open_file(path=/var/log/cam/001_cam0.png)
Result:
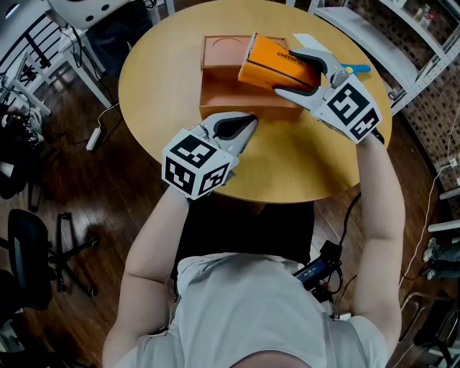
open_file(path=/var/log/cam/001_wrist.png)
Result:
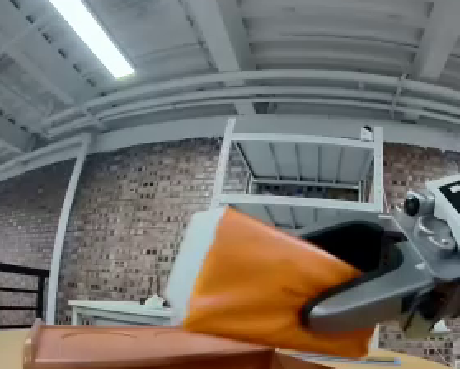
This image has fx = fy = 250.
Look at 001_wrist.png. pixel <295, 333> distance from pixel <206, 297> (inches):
1.9
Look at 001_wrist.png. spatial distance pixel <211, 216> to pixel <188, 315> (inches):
2.1
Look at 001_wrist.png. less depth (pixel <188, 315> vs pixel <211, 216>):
pixel <188, 315>
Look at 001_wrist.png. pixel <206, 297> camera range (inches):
4.5
